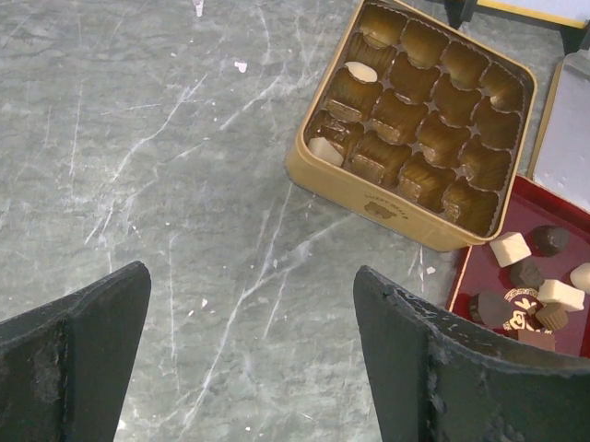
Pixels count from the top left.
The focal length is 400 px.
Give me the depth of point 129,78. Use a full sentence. From the lens, point 129,78 is about 13.6 inches away.
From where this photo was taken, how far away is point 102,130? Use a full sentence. The estimated depth of point 102,130 from the camera is 12.9 inches.
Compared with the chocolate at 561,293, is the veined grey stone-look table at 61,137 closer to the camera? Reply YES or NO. YES
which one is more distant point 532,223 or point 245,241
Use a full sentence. In this photo, of point 532,223 and point 245,241, the more distant one is point 532,223.
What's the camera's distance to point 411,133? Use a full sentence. From the lens, point 411,133 is about 13.9 inches away.
